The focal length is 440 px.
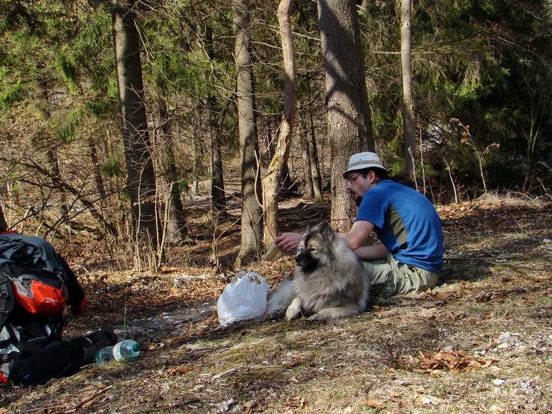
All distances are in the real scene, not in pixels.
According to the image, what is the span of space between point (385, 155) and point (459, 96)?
2986 millimetres

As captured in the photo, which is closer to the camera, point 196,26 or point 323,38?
point 323,38

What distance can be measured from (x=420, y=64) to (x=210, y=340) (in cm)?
1168

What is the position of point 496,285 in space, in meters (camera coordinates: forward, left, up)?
(4.90, -2.45, -0.87)

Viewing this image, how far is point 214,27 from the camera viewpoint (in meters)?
12.8

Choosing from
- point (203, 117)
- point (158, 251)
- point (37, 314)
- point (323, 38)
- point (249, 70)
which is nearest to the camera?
point (37, 314)

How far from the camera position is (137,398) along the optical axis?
316 cm

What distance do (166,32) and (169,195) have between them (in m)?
5.62

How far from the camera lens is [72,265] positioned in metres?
8.66

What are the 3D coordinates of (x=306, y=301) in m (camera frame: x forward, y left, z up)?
(4.61, -0.32, -0.98)

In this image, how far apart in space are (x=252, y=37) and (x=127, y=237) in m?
5.69

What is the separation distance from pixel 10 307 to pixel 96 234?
8917 mm

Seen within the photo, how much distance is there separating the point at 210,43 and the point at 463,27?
28.0 feet

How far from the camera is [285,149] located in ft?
28.4

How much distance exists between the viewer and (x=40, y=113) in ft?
38.6

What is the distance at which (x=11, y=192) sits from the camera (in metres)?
9.36

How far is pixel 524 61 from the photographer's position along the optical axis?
1607cm

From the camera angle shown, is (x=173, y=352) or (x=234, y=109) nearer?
(x=173, y=352)

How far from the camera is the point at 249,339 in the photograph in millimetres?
4100

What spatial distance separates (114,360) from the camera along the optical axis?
4.09 m

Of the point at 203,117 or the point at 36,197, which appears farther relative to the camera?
the point at 203,117

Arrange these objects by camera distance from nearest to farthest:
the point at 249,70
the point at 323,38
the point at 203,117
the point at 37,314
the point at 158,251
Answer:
the point at 37,314 → the point at 323,38 → the point at 158,251 → the point at 249,70 → the point at 203,117

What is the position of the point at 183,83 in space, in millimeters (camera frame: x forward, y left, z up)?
(11527, 2392, 3200)
